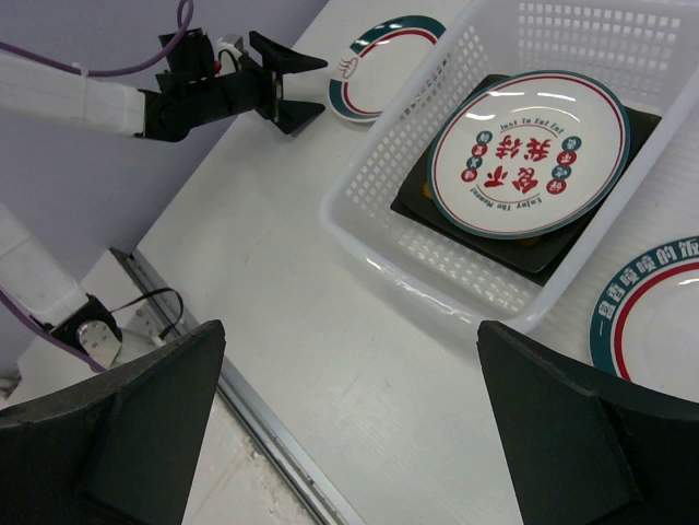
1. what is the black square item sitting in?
It's inside the white perforated plastic basket.
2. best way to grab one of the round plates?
gently, by the rim
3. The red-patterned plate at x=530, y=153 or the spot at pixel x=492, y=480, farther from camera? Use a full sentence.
Of the red-patterned plate at x=530, y=153 and the spot at pixel x=492, y=480, the one farther from the camera is the red-patterned plate at x=530, y=153.
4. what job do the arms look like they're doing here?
sorting or stacking dishes
